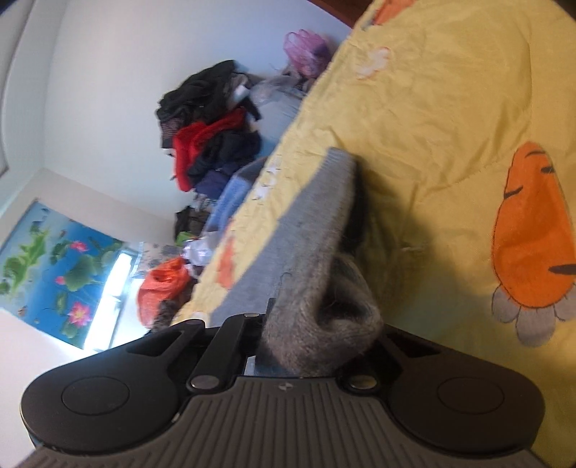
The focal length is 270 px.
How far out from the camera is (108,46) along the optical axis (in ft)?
4.94

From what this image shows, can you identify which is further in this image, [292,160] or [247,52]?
[247,52]

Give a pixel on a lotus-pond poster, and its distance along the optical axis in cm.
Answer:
(54,262), 186.5 cm

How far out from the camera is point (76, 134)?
81.56 inches

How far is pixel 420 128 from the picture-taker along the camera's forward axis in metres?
0.18

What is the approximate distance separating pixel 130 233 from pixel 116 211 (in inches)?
14.04

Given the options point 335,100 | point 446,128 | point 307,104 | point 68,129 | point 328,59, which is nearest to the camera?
point 446,128

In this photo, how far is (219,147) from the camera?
156.2 centimetres

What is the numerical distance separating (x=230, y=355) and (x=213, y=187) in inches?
65.60

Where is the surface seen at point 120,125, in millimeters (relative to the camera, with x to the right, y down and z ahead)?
(-1606, -1127, 2099)

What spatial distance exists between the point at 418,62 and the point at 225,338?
29.1 centimetres

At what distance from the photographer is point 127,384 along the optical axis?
0.05 m

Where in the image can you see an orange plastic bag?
[162,292]

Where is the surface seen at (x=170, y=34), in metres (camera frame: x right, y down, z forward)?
(-0.932, -1.686, 1.558)

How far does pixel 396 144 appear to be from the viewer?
0.20 metres

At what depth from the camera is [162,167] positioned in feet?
8.15

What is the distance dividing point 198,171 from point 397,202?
5.337ft

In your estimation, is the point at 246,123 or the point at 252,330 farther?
the point at 246,123

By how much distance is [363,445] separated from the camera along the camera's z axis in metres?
0.04
